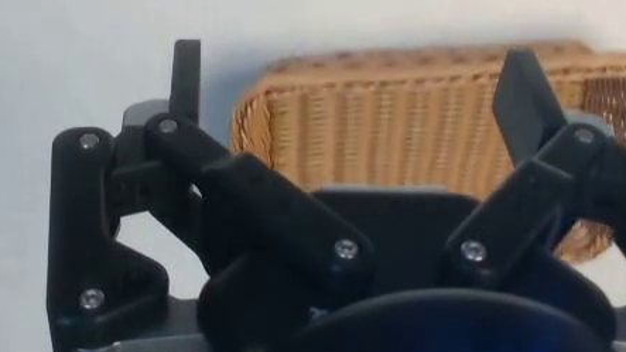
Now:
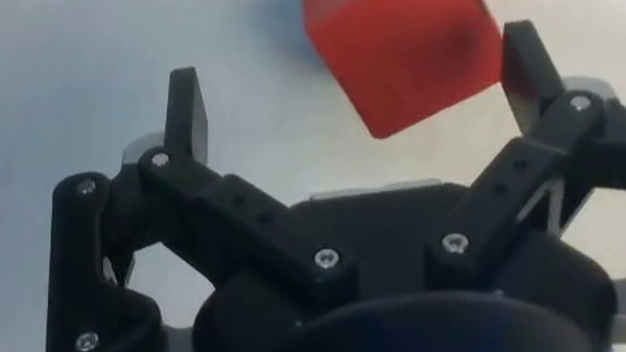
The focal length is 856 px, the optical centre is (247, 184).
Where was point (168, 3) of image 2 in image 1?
out of view
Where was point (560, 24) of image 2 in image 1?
out of view
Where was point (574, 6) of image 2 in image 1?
out of view
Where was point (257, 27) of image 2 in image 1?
out of view
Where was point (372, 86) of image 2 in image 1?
out of view
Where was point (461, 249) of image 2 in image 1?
moved
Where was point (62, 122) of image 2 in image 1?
out of view
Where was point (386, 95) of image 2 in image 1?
out of view
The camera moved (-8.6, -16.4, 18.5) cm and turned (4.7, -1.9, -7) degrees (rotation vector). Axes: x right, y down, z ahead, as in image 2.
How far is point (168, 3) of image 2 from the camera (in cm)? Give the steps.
Match in image 1: out of view, so can't triangulate
Depth ≈ 30.7 cm
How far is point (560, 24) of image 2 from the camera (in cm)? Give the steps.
Match in image 1: out of view, so can't triangulate
Depth ≈ 30.8 cm
